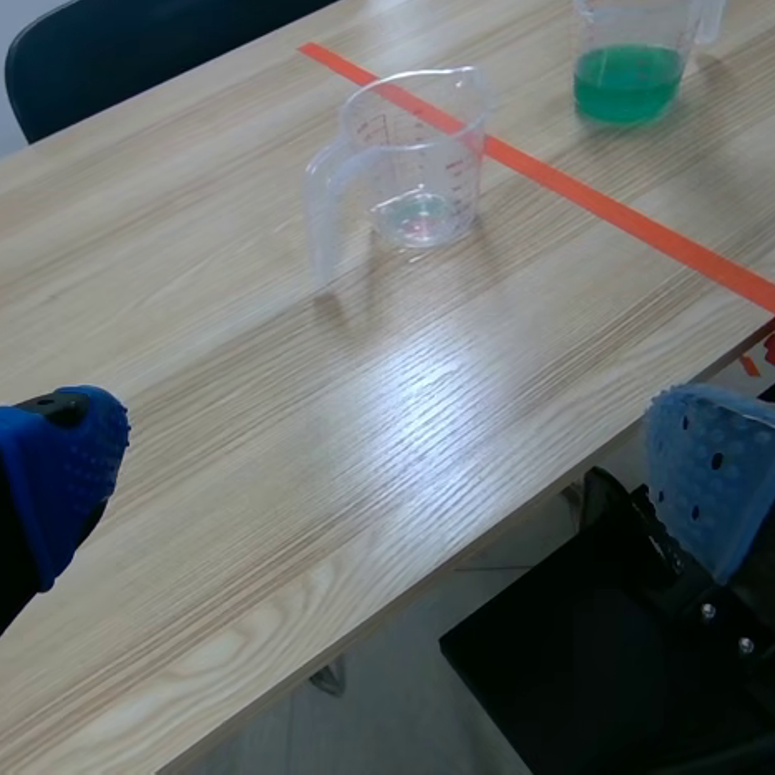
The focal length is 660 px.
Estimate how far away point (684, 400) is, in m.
0.099
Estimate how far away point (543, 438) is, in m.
0.335
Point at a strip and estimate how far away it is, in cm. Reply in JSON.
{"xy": [721, 269], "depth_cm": 38.4}
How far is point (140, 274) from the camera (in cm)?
48.1
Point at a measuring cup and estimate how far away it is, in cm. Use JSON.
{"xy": [407, 148], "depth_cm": 36.9}
